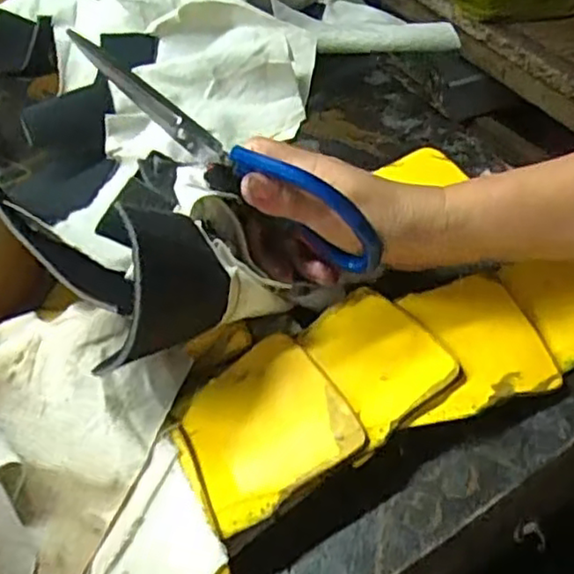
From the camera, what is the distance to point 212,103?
53.6cm

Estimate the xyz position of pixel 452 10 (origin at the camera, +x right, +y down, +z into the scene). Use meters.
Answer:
(0.308, -0.513, 1.146)

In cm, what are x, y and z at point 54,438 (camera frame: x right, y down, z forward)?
(-10.8, 6.9, 33.7)

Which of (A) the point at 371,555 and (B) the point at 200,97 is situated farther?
(B) the point at 200,97

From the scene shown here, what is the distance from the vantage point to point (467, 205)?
0.34 metres

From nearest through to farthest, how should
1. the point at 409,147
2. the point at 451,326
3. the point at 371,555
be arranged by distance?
the point at 371,555 → the point at 451,326 → the point at 409,147

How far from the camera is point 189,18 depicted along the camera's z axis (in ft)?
1.83

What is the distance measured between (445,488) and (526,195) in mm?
153

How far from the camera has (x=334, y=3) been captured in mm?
643

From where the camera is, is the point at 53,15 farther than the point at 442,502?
Yes

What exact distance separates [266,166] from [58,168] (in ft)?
0.78

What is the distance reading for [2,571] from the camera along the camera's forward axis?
11.56 inches

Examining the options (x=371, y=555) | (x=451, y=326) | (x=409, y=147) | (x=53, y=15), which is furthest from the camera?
(x=53, y=15)

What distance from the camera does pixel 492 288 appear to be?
15.31 inches

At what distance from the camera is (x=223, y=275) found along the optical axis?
34.0cm

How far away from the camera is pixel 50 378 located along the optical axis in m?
0.35

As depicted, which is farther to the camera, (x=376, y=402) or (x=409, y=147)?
(x=409, y=147)

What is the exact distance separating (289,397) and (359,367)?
40 mm

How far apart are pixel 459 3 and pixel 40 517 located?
1066 millimetres

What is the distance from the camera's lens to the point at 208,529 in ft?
1.03

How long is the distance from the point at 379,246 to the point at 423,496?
124 millimetres

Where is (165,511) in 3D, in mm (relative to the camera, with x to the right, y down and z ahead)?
(-53, 99, 322)

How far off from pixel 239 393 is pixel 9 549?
117 millimetres
